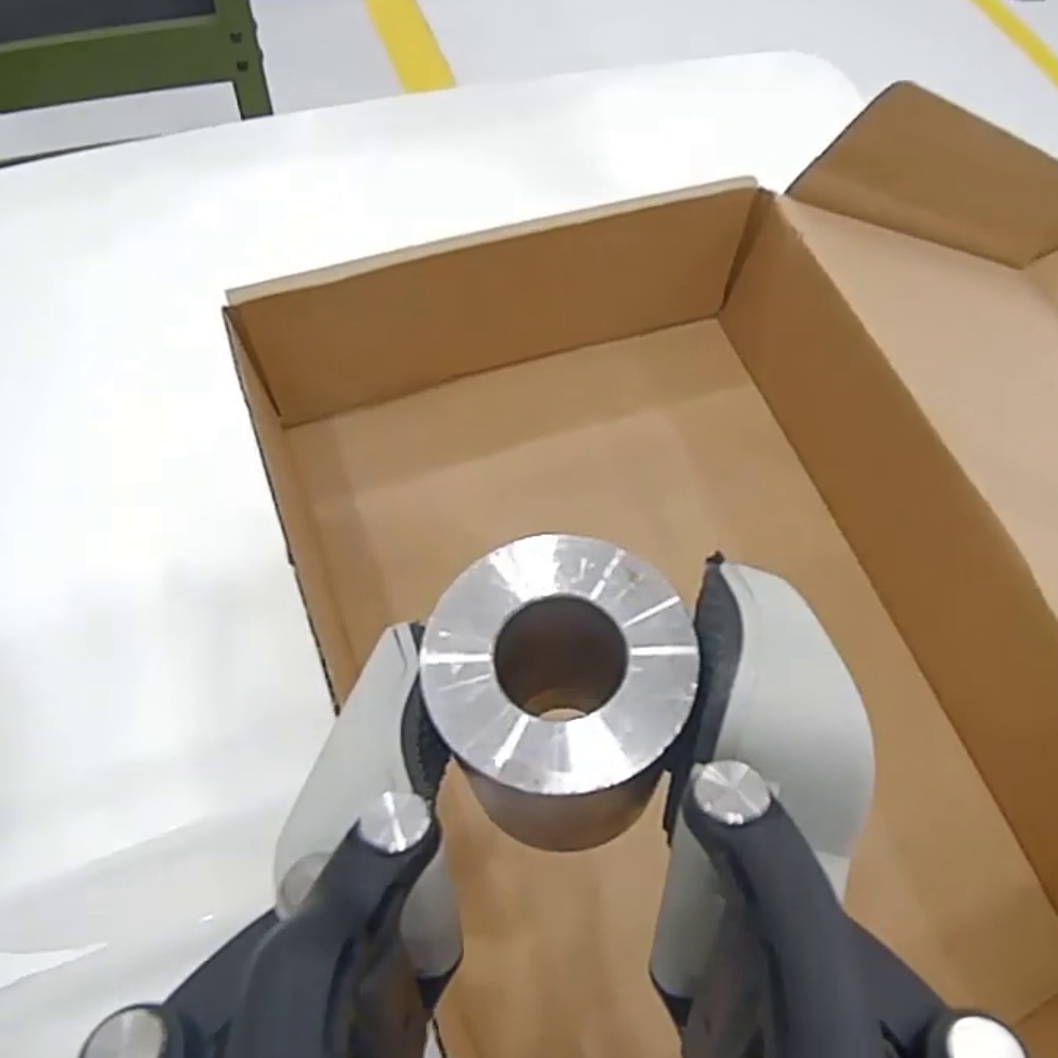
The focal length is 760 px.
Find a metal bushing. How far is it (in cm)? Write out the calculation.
Location: (555, 747)
Edge pixels: (454, 755), (688, 611)
Size in the image = sqrt((688 - 454)^2 + (755 - 611)^2) = 275 px
Real size: about 4.0 cm
Depth = focal length * real size / size in the image = 760 * 4.0 / 275 = 11.1 cm
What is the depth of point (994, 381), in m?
0.292
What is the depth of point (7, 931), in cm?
23.1
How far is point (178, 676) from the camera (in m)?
0.268
